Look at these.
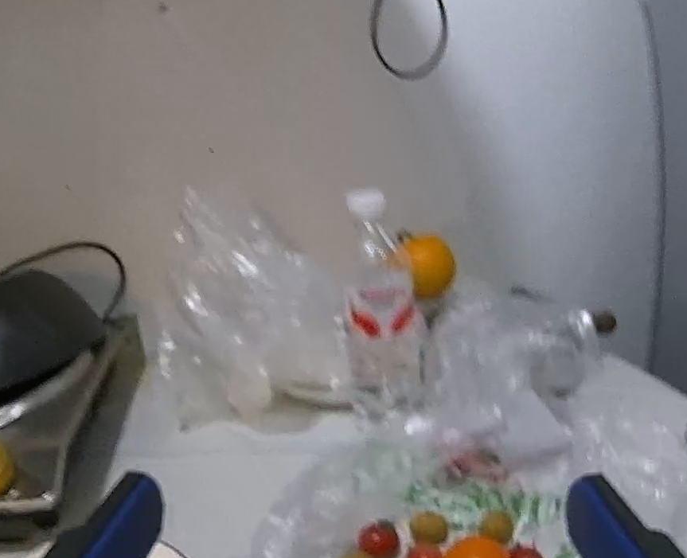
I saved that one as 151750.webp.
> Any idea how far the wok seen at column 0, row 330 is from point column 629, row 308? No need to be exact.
Best guess: 1039 mm.
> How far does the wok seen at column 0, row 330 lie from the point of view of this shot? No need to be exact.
Close to 416 mm.
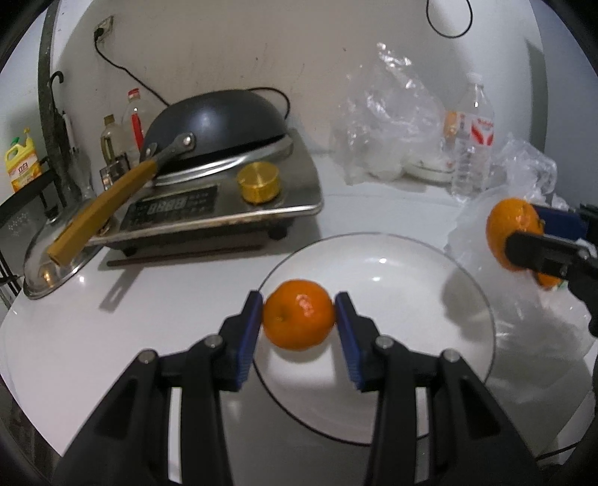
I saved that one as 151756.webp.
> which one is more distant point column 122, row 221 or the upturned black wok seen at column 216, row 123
The more distant is the upturned black wok seen at column 216, row 123.
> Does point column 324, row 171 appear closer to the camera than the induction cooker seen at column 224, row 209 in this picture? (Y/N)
N
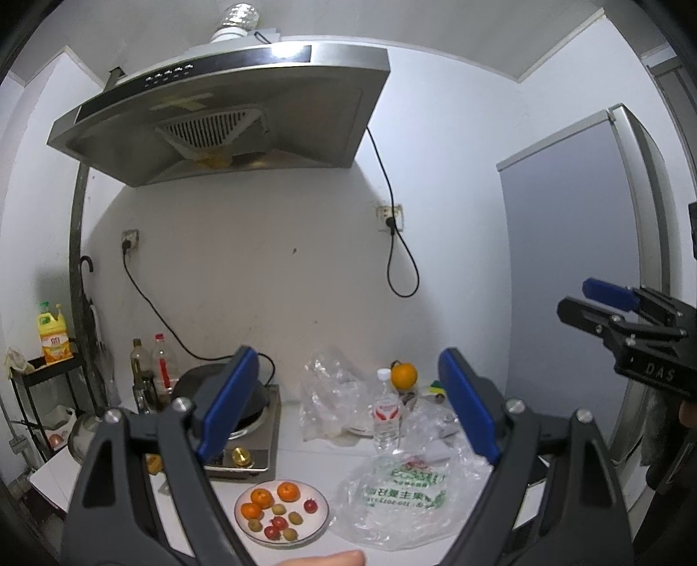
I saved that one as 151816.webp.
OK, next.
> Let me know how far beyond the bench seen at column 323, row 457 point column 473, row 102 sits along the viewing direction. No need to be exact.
Depth difference is 407 mm.
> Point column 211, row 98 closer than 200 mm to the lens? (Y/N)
N
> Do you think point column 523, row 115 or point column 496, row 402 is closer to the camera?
That would be point column 496, row 402.
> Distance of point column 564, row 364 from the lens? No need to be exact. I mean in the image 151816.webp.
Close to 515 mm.
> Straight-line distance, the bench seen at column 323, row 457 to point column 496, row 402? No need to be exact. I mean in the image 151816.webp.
About 630 mm apart.
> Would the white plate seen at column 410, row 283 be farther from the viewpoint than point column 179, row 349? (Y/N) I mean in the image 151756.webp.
Y
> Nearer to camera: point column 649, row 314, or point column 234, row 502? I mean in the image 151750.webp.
Point column 234, row 502 sits closer.
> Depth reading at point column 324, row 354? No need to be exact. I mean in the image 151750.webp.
Its depth is about 483 mm.
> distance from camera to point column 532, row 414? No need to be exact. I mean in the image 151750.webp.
Roughly 345 mm from the viewpoint.
